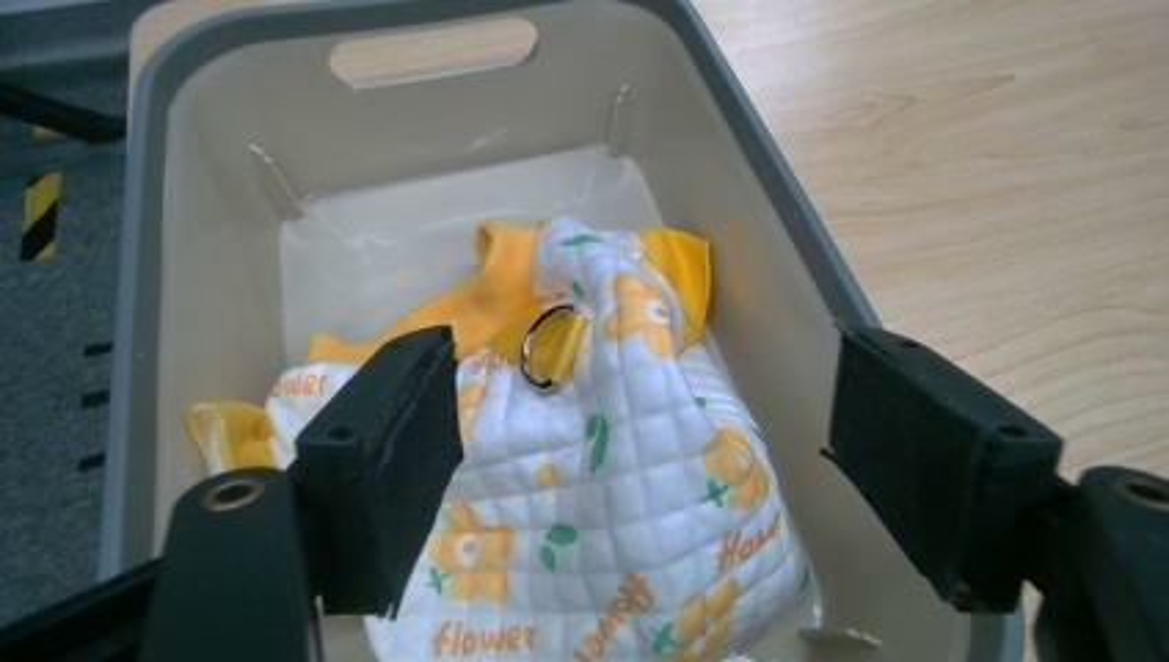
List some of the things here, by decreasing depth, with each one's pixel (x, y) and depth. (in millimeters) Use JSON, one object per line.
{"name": "gray plastic bin", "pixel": [274, 199], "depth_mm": 262}
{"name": "white floral quilted cloth", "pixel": [632, 508], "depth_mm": 143}

